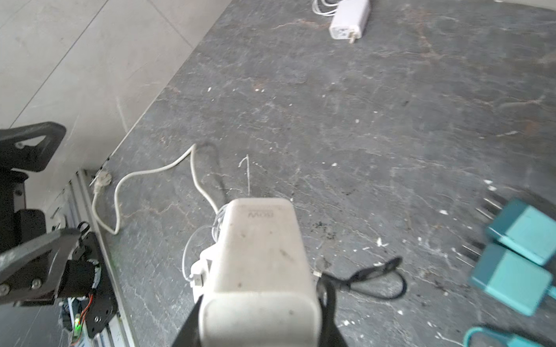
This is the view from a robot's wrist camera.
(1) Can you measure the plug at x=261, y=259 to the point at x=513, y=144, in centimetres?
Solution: 34.6
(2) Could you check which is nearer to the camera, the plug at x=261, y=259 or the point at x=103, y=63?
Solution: plug at x=261, y=259
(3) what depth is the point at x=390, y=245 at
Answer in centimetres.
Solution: 32.3
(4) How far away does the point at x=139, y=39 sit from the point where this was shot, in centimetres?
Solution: 62.4
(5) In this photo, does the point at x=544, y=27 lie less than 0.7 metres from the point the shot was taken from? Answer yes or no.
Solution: Yes.
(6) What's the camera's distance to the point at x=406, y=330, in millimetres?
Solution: 294
